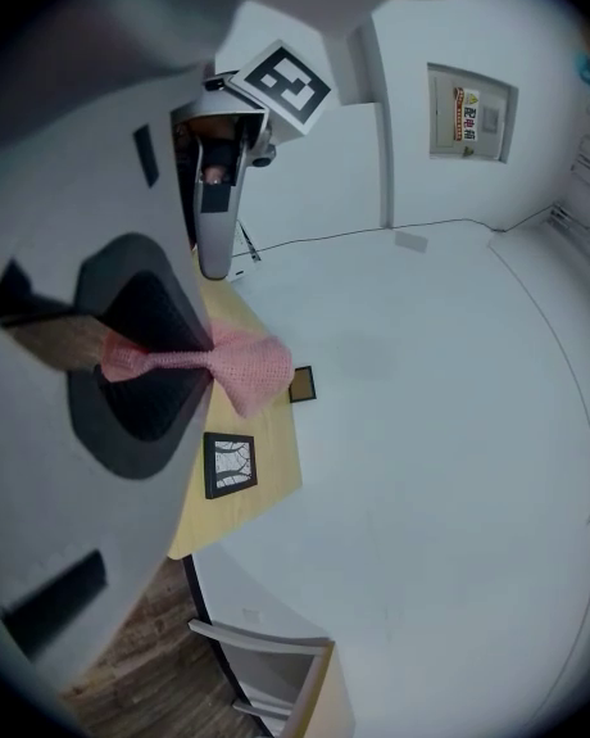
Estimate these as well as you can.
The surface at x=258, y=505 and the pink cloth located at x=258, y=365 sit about 44.3 cm from each other.
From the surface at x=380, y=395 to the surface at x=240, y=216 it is 108.2 cm.
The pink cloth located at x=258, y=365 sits 11.1 cm from the camera.
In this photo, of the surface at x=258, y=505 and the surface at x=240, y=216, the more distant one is the surface at x=240, y=216.
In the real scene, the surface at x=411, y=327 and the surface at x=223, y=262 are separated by 86.2 cm, point to point.
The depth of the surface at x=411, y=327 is 76.5 cm.
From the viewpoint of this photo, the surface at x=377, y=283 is 88.8 cm away.
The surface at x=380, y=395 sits 71.8 cm from the camera.
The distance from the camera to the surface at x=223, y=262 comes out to 12.7 cm.
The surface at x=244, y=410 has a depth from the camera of 12.0 cm.
